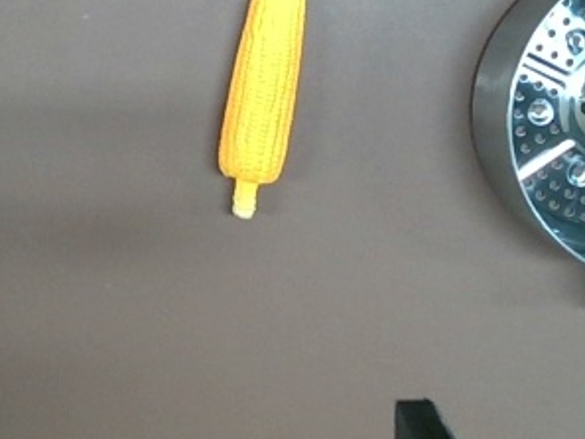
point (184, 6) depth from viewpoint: 570 mm.
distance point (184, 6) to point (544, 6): 262 mm.
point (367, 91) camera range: 599 mm.
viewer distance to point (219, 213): 613 mm.
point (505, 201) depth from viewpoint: 611 mm.
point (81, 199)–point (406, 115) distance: 267 mm.
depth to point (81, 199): 600 mm.
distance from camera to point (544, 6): 539 mm.
